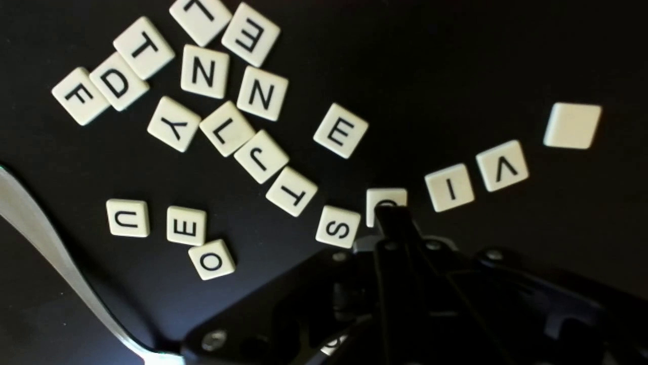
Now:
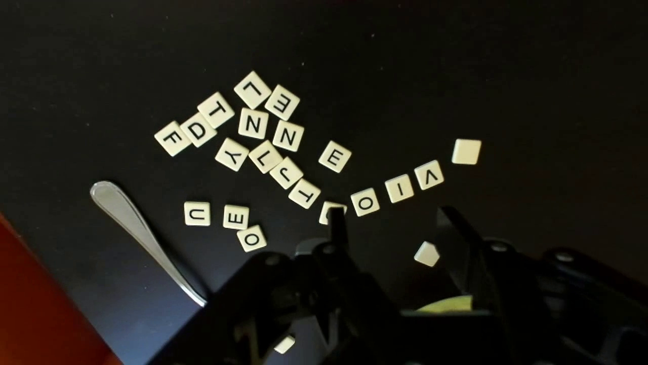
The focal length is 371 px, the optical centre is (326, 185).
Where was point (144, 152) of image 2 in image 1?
[39, 119]
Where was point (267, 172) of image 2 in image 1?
[230, 155]
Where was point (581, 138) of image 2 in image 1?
out of view
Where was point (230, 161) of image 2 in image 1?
[170, 136]
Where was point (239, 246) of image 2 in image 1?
[193, 271]
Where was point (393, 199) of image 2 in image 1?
[438, 207]
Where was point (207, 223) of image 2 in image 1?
[143, 233]
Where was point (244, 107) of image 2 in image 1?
[187, 43]
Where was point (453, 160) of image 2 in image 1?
[548, 141]
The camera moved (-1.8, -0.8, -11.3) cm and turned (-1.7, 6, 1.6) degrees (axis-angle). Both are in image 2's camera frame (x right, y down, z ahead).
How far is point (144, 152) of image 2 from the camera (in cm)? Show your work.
Same point in image 1: (39, 119)
Lens distortion: small
Without the rotation = (39, 119) rotated by (1.7, -6, -1.6) degrees = (-33, 110)
Disparity in x = -33 - 144 = -177 px
Pixels from centre = -33 - 326 = -359 px
Depth = (focal length × move right - pixels from centre × move ahead) / disparity = (371 × (-1.8) - (-359) × (-11.3)) / (-177) = (-667.8 - 4056.7) / (-177) = -4724.5 / (-177) = 26.7 cm
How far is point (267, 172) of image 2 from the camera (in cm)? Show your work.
Same point in image 1: (230, 155)
Lens distortion: small
Without the rotation = (230, 155) rotated by (1.7, -6, -1.6) degrees = (186, 146)
Disparity in x = 186 - 267 = -81 px
Pixels from centre = 186 - 326 = -140 px
Depth = (focal length × move right - pixels from centre × move ahead) / disparity = (371 × (-1.8) - (-140) × (-11.3)) / (-81) = (-667.8 - 1582) / (-81) = -2249.8 / (-81) = 27.8 cm
